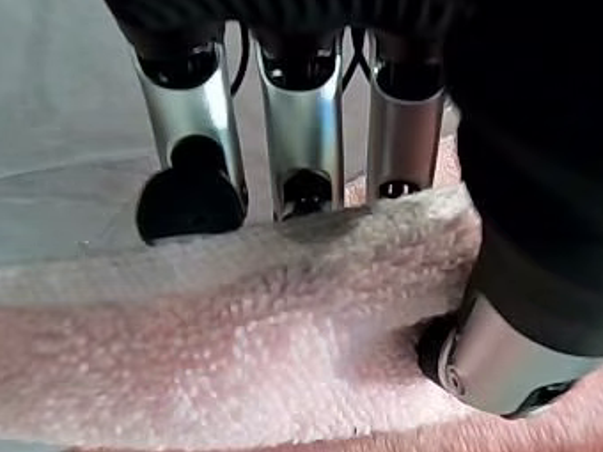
(1) 16 centimeters: is point column 414, row 374 farther than that from the camera? Return a boolean.
Solution: false
(2) how far away is point column 268, row 350 from point column 414, row 374
Measure in cm.
Solution: 3.5
(3) Depth to point column 185, row 406, please. Measure in cm.
Solution: 11.3
(4) Estimate how far from the lens point column 348, row 406 is. Measure in cm.
Solution: 12.6
(5) Does point column 536, row 362 appear closer to the camera than point column 268, row 350 in this picture? Return a boolean.
Solution: true
(6) Is point column 199, row 327 nearer than 9 centimeters to the camera or not? Return a boolean.
Solution: false
(7) distance from camera to point column 540, row 263, in cm?
Solution: 6.4
